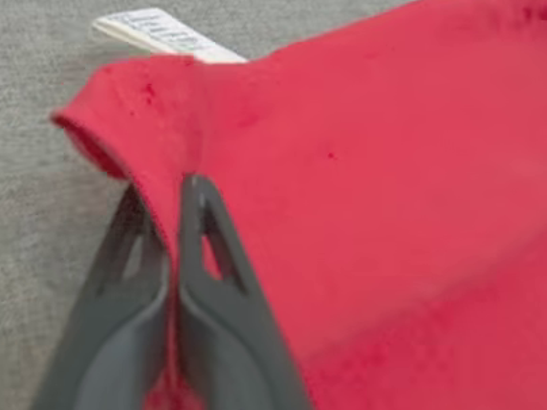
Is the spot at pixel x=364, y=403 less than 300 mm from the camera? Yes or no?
Yes
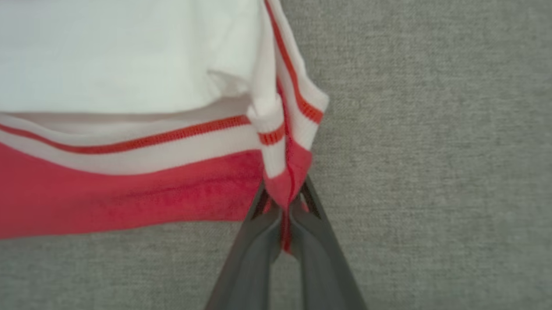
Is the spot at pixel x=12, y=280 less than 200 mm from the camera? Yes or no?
Yes
